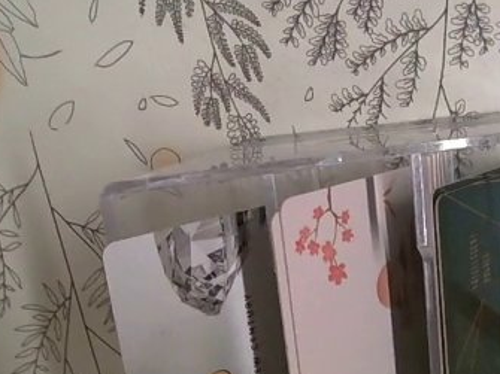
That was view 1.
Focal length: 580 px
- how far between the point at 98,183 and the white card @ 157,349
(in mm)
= 76
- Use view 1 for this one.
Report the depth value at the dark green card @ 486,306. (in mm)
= 147
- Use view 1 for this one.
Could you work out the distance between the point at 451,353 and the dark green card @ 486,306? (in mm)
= 18
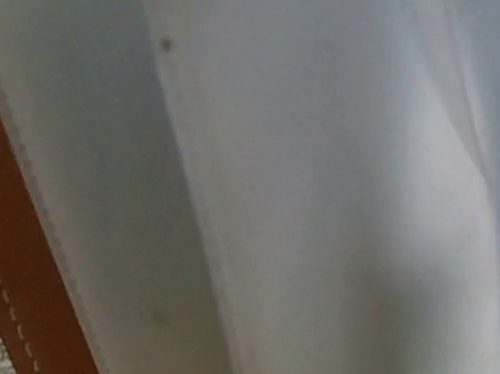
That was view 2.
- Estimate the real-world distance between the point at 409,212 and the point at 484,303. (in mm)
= 21
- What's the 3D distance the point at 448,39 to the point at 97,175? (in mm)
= 53
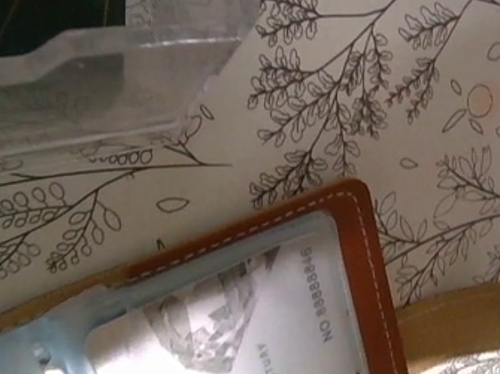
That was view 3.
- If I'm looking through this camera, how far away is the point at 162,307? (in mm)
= 118
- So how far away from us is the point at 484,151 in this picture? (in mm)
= 156
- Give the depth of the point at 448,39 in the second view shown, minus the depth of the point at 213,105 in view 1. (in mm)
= -102
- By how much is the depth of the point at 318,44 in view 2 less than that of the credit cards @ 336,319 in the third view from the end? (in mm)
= 57
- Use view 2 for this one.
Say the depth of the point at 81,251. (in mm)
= 90
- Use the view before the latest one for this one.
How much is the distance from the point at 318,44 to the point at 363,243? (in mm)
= 29
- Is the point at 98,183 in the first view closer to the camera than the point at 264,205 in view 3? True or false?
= False.
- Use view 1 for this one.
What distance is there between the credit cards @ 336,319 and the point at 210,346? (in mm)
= 30
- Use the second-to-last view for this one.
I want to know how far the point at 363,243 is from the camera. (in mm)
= 85
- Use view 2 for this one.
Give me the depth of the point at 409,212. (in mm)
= 84
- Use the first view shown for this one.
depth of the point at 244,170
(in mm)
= 133
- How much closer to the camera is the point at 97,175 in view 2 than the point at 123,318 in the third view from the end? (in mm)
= 36
